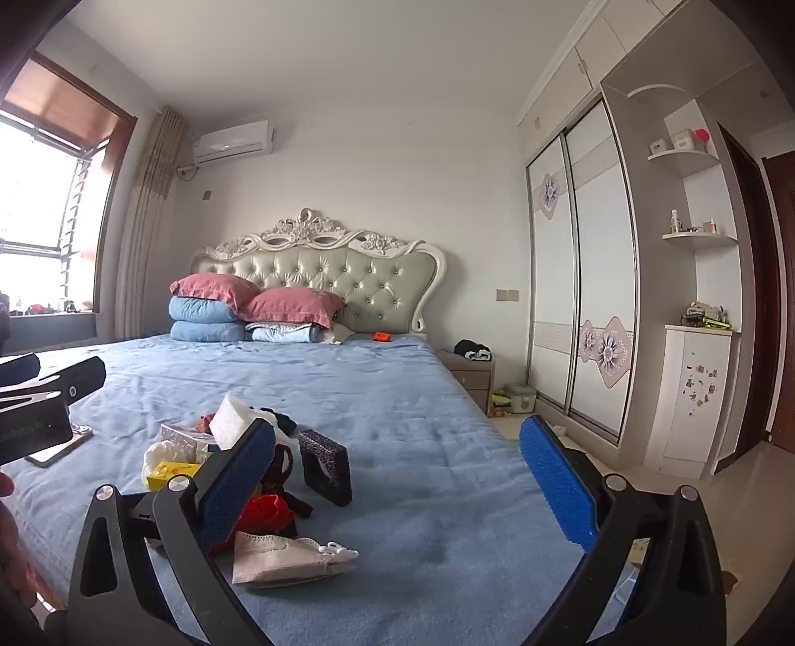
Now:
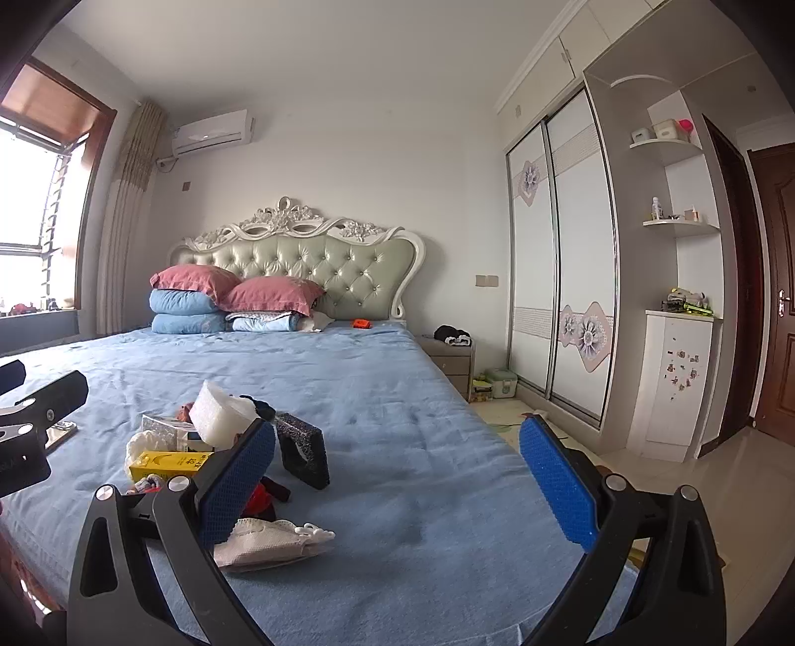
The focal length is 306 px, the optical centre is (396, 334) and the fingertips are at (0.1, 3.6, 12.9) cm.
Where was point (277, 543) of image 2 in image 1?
[300, 561]
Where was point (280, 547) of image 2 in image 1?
[303, 565]
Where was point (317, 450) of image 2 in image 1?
[341, 468]
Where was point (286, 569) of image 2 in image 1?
[309, 587]
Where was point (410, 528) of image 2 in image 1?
[434, 547]
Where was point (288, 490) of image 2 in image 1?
[310, 506]
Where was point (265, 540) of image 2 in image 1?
[288, 558]
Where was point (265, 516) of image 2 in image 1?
[286, 532]
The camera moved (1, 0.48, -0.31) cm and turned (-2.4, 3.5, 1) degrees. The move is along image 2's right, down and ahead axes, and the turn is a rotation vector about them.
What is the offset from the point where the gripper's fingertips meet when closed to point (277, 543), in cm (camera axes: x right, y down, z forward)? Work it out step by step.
Match in image 1: (300, 561)
Lens distortion: too large to triangulate
Depth ~ 15.6 cm
Right of the camera ~ -7.9 cm
Down from the camera ~ 13.8 cm
Offset = (right, down, depth) - fingertips = (-7.9, 13.8, 15.6) - (0.1, 3.6, 12.9) = (-8.0, 10.2, 2.7) cm
Between the fingers? no
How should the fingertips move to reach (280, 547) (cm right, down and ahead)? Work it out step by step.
Match in image 1: (303, 565)
Lens distortion: too large to triangulate
Depth ~ 15.4 cm
Right of the camera ~ -7.6 cm
Down from the camera ~ 14.0 cm
Offset = (right, down, depth) - fingertips = (-7.6, 14.0, 15.4) - (0.1, 3.6, 12.9) = (-7.7, 10.4, 2.5) cm
Between the fingers? no
